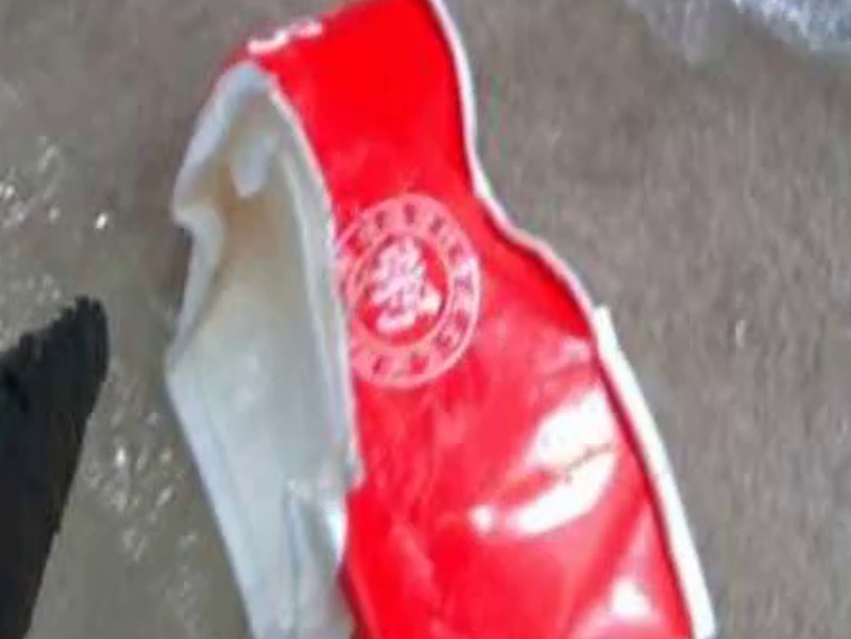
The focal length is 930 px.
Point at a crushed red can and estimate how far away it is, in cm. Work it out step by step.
Pixel: (424, 438)
Edge pixels: (188, 439), (586, 293)
Apparent span = sqrt((586 - 188)^2 + (439 - 293)^2) = 424 px
Actual span ≈ 10.3 cm
Depth = focal length * actual span / apparent span = 930 * 10.3 / 424 = 22.6 cm
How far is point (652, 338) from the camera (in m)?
0.269
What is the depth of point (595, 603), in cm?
20.8
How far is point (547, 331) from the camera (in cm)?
22.7
